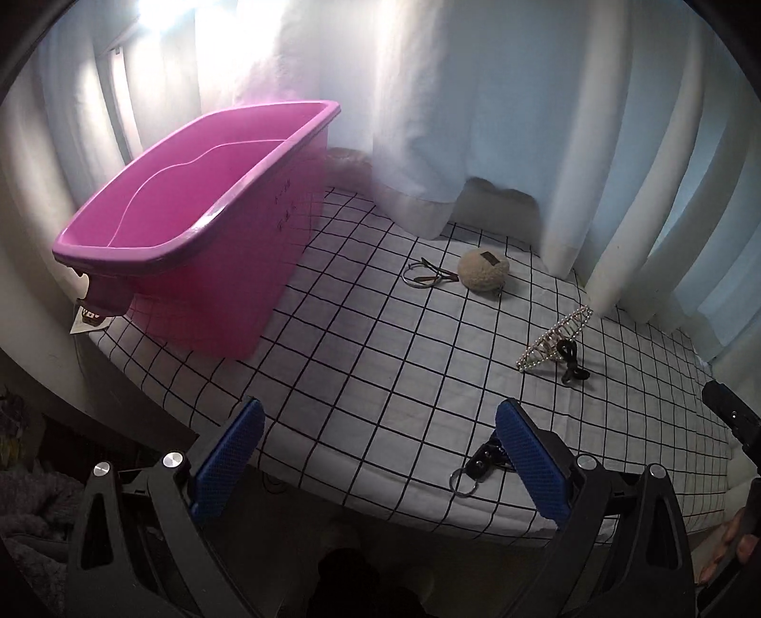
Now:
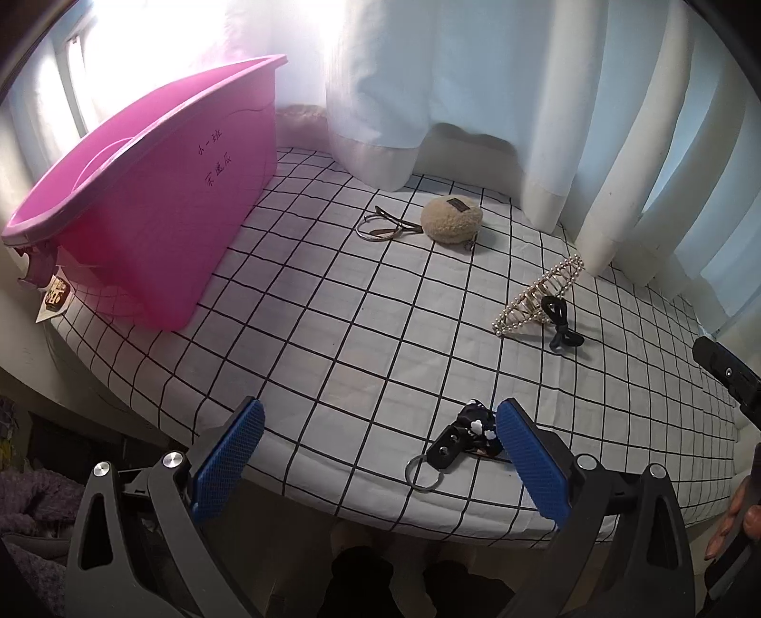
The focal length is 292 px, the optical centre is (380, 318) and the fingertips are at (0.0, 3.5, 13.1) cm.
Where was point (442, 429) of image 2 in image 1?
[478, 447]
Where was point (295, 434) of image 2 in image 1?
[359, 453]
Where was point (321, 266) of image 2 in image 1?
[374, 309]
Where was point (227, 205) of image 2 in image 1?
[284, 245]
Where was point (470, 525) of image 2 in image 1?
[498, 524]
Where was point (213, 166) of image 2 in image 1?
[283, 213]
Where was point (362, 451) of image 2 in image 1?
[415, 465]
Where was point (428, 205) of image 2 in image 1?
[464, 257]
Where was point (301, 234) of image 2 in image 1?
[353, 277]
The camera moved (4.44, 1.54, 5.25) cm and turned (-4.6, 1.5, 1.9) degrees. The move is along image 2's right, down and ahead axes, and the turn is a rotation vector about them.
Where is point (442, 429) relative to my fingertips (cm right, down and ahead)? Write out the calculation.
Same point in image 1: (478, 447)
Lens distortion: too large to triangulate
Depth ≈ 22.0 cm
Right of the camera ≈ 5.0 cm
Down from the camera ≈ 9.0 cm
Offset = (right, down, depth) − fingertips = (5.0, 9.0, 22.0) − (0.0, 3.5, 13.1) = (5.0, 5.5, 8.9) cm
Between the fingers? no
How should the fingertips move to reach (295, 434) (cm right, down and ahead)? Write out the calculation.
Same point in image 1: (359, 453)
Lens distortion: too large to triangulate
Depth ≈ 20.9 cm
Right of the camera ≈ -6.7 cm
Down from the camera ≈ 9.1 cm
Offset = (right, down, depth) − fingertips = (-6.7, 9.1, 20.9) − (0.0, 3.5, 13.1) = (-6.7, 5.6, 7.8) cm
Between the fingers? no
